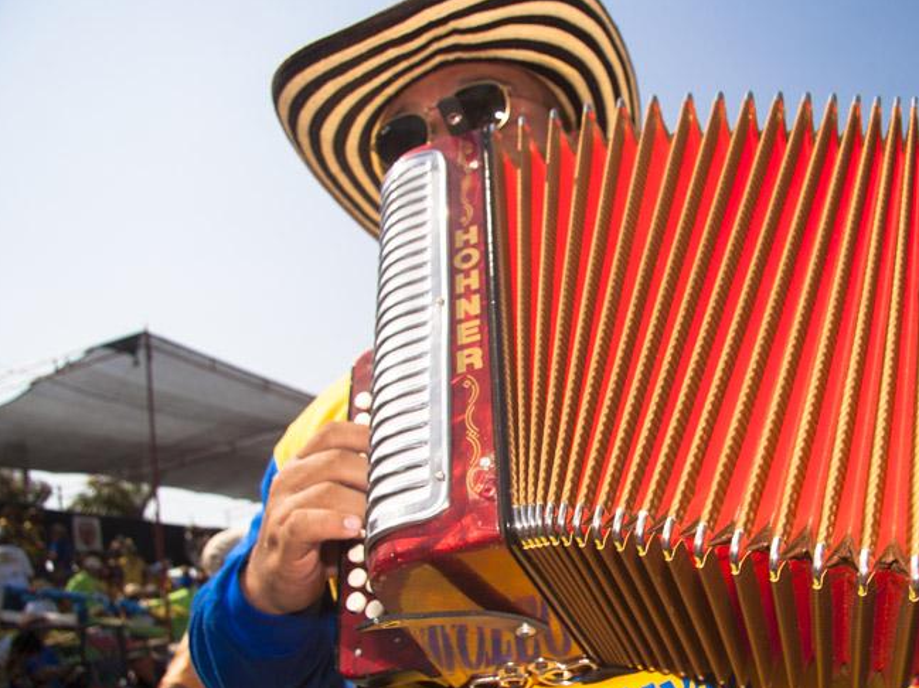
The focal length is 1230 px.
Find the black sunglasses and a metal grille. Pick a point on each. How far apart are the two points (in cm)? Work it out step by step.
Black sunglasses: at (452, 113), depth ~ 96.3 cm
Metal grille: at (409, 351), depth ~ 79.7 cm
Offset in the image plane ~ 19.2 cm
Depth offset = 96.3 - 79.7 = 16.6 cm
Straight-line distance = sqrt(offset in the image plane**2 + depth offset**2) = sqrt(19.2**2 + 16.6**2) = 25.4 cm
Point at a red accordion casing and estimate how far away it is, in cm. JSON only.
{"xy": [779, 414], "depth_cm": 72.0}
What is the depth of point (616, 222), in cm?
81.3
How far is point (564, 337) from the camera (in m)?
0.79
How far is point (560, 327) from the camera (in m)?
0.79
